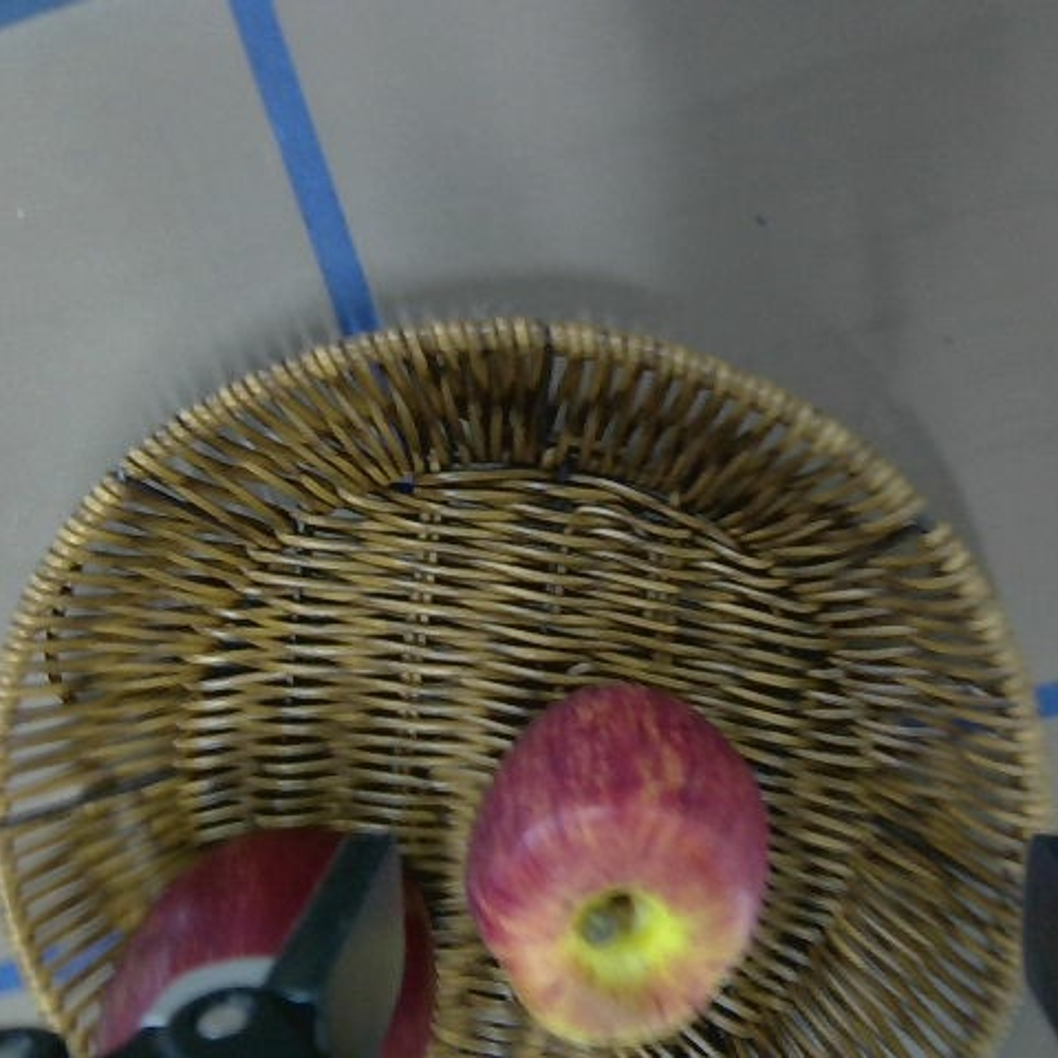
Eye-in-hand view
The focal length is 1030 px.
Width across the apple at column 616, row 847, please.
68 mm
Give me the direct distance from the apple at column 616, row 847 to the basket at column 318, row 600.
100 mm
